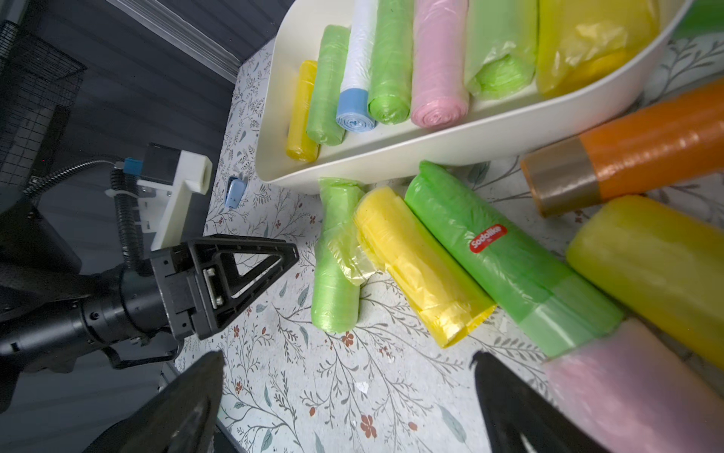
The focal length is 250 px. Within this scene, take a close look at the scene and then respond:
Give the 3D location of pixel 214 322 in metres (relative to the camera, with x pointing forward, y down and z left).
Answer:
(0.178, 0.066, 0.096)

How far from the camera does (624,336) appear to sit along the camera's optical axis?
12.3 cm

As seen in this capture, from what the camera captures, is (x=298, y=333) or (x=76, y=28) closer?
(x=298, y=333)

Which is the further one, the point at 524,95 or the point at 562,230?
the point at 524,95

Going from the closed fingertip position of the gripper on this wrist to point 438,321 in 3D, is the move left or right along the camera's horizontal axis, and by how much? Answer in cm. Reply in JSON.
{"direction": "right", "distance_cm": 6.0}

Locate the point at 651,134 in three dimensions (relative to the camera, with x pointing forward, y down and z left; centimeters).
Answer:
(13.0, -4.2, -15.5)

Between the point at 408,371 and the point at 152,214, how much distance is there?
24.8 cm

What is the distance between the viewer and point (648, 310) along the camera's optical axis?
12.5 cm

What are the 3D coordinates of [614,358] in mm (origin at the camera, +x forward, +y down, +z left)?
(120, 60, -125)

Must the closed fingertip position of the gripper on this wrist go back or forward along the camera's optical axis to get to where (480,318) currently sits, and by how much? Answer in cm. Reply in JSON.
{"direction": "forward", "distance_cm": 8.7}

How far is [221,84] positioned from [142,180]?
64.9 cm

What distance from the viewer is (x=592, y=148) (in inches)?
5.62

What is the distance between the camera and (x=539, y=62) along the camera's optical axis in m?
0.180

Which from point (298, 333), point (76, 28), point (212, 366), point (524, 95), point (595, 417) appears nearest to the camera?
point (212, 366)

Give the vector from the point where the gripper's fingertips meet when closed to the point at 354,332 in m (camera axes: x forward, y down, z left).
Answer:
(0.178, 0.060, -0.003)

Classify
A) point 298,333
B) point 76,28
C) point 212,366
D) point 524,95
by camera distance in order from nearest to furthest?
1. point 212,366
2. point 524,95
3. point 298,333
4. point 76,28

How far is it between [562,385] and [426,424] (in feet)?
0.383

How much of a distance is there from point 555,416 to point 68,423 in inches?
32.19

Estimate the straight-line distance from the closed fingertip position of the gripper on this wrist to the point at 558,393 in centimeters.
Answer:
12.4

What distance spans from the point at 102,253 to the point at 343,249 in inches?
23.17

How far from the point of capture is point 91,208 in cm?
52.2

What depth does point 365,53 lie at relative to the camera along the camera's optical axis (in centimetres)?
28.5

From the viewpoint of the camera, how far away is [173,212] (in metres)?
0.199

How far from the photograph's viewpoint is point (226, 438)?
14.98 inches

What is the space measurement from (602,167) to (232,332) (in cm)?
49.2

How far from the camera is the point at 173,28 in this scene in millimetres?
613
